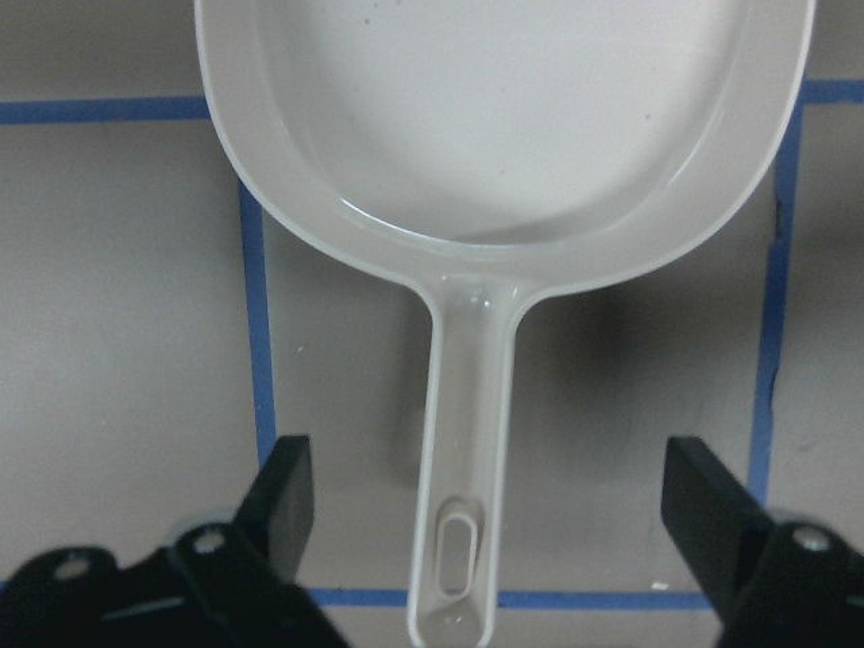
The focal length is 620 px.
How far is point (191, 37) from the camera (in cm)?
28.1
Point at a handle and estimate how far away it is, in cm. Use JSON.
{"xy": [475, 313], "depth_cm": 25.2}
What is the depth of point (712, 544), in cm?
12.3
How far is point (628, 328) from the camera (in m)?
0.289
